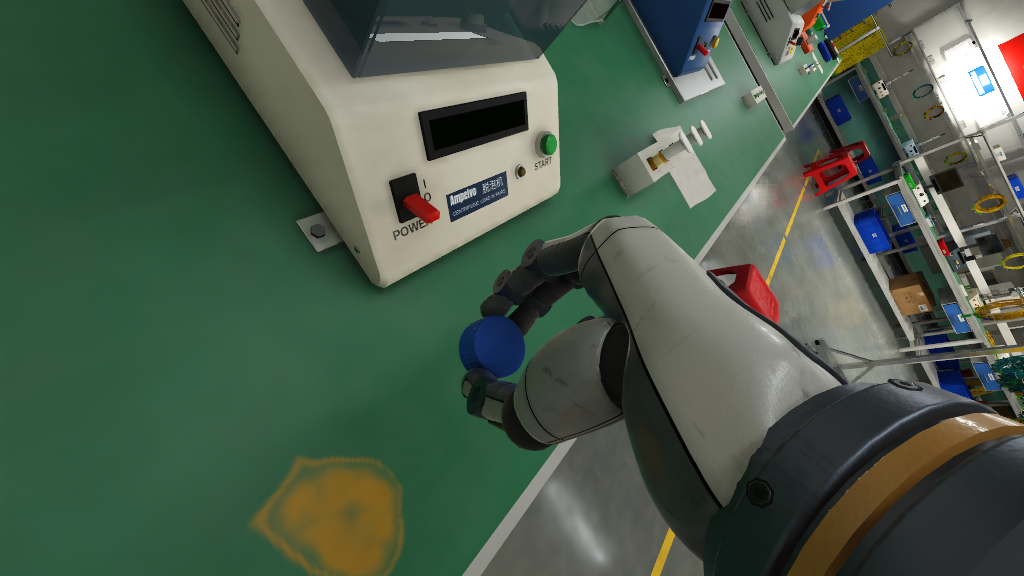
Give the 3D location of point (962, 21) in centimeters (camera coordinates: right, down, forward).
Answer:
(720.6, -426.3, 601.2)

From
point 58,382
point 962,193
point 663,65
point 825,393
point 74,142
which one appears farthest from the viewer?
point 962,193

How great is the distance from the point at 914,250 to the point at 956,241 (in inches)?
123.53

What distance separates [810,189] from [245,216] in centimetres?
640.2

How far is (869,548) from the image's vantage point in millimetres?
45

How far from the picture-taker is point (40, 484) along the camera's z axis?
16.7 centimetres

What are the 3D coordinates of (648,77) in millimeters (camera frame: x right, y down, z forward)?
(262, -404, 722)

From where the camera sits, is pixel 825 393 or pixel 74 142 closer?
pixel 825 393

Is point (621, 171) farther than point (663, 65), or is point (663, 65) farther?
point (663, 65)

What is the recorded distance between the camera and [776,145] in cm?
117.1

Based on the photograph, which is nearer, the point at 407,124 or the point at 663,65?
the point at 407,124

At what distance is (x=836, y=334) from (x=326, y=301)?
4.84 meters

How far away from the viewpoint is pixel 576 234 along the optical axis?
6.11 inches

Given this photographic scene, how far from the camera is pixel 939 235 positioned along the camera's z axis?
500.2cm

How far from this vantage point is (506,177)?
341 millimetres

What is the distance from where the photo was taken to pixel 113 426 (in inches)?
7.29

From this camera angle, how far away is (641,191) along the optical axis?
572mm

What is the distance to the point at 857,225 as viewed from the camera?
5090 millimetres

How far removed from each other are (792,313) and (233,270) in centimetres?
387.5

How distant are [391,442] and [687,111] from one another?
84.9 cm

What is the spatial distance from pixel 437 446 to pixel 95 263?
224 mm

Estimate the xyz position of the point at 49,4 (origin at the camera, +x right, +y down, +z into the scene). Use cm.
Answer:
(-26.9, -16.5, 21.9)

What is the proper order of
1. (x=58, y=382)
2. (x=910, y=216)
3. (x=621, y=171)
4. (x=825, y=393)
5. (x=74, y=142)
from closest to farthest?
(x=825, y=393)
(x=58, y=382)
(x=74, y=142)
(x=621, y=171)
(x=910, y=216)
